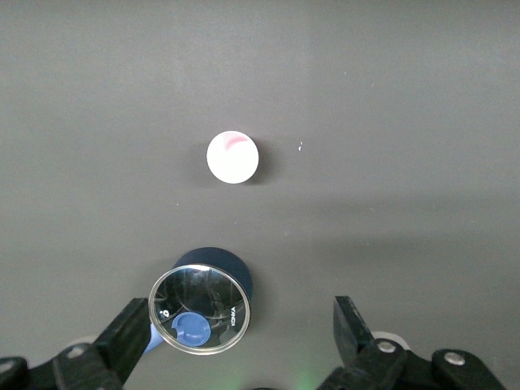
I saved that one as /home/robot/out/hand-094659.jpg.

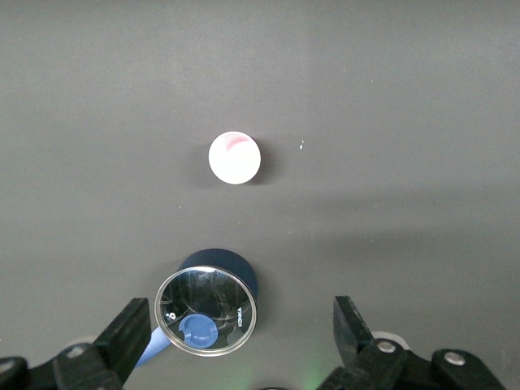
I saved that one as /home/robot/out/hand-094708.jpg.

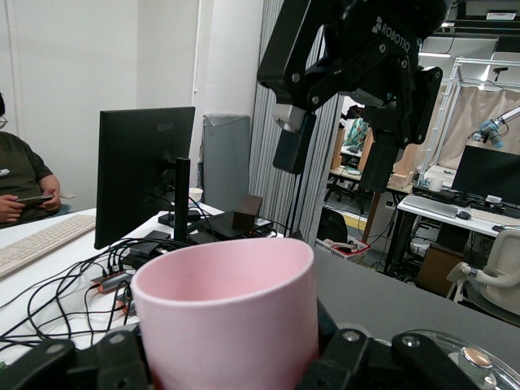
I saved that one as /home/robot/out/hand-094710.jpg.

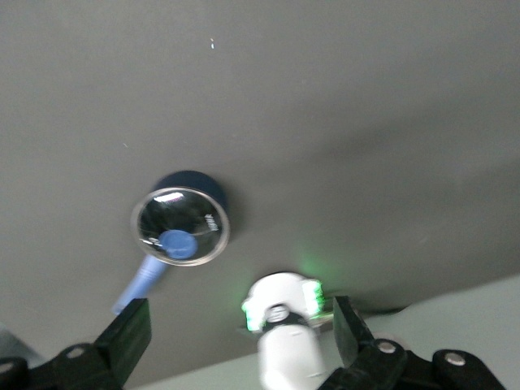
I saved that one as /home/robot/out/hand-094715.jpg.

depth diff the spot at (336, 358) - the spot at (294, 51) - 28.7cm
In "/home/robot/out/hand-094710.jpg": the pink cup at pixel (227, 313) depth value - 8.8cm
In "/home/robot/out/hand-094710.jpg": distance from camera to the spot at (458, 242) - 273.7cm
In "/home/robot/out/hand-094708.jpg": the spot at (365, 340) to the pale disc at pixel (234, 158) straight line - 38.7cm
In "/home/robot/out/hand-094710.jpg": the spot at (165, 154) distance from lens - 93.5cm
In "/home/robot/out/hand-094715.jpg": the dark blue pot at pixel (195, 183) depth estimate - 58.1cm
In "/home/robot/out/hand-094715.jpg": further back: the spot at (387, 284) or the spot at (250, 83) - the spot at (387, 284)
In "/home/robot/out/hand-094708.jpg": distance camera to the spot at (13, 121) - 54.6cm
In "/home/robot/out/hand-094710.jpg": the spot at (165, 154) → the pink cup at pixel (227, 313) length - 90.7cm
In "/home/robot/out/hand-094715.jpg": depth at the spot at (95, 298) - 75.5cm
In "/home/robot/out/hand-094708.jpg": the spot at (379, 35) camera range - 47.7cm
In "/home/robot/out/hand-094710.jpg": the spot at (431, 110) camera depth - 27.3cm
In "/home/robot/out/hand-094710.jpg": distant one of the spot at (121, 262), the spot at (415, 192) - the spot at (415, 192)
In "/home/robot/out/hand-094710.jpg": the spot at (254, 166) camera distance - 271.0cm
